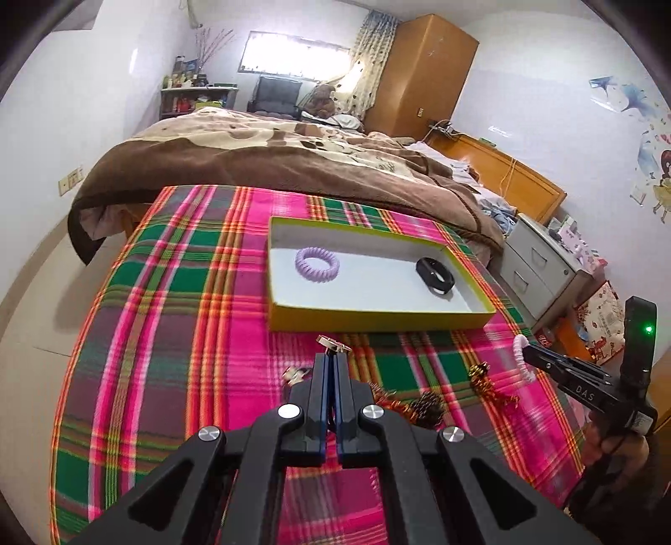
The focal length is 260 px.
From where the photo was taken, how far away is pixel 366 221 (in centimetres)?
44.0

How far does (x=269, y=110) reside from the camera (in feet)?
6.70

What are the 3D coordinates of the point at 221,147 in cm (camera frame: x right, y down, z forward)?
(-36.1, -47.4, 68.7)

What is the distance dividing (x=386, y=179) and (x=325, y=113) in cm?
191.8

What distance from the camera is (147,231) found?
0.26 metres

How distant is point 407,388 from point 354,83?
3081 millimetres

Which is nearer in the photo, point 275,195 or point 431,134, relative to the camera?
point 275,195

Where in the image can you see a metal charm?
[333, 344]

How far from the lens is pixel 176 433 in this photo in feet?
0.43

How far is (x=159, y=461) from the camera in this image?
11.2 centimetres

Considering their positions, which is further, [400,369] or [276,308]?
[400,369]

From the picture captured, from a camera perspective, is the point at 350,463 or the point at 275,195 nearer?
the point at 350,463

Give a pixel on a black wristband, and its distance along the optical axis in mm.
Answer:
(435,277), 330 mm

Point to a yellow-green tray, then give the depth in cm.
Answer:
(377, 317), 23.3 cm

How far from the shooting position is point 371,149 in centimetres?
126.1

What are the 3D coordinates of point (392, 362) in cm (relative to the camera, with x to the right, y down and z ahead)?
(5.7, 6.6, 23.4)

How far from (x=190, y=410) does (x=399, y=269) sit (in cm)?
30.4

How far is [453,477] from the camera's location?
0.05m

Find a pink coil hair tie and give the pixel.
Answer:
(522, 359)

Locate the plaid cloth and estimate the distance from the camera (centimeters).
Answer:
[180, 319], 19.9 centimeters

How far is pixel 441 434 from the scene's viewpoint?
0.211 feet

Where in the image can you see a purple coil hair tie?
[316,265]

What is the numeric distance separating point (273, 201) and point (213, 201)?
0.10 meters
